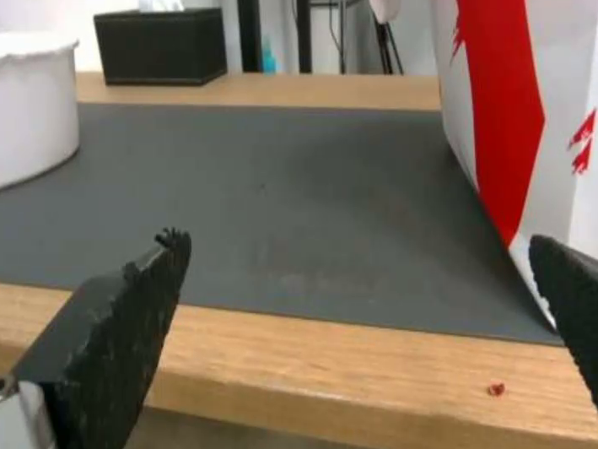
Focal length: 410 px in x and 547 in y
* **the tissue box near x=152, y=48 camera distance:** 75.6 cm.
